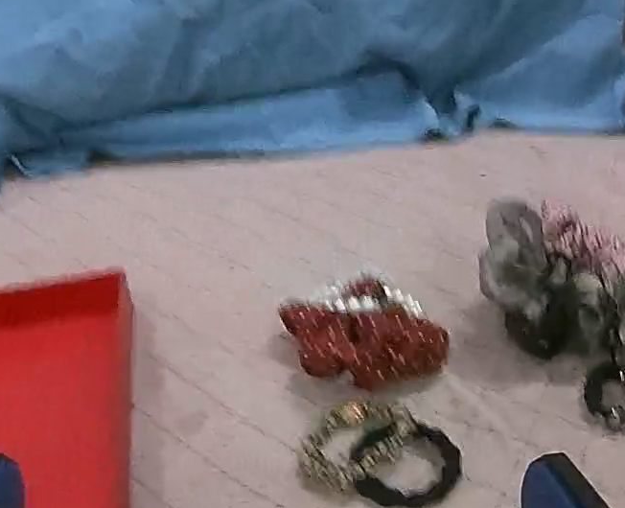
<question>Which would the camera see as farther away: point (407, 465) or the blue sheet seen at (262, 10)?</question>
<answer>the blue sheet seen at (262, 10)</answer>
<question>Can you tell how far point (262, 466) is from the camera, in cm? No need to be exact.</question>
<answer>29 cm</answer>
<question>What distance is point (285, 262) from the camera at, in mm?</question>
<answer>440 mm</answer>
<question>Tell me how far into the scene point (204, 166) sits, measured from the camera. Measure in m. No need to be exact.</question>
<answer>0.59 m</answer>
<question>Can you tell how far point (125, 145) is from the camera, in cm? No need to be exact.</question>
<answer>62 cm</answer>
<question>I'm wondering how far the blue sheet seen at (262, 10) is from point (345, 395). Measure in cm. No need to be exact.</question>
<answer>43 cm</answer>
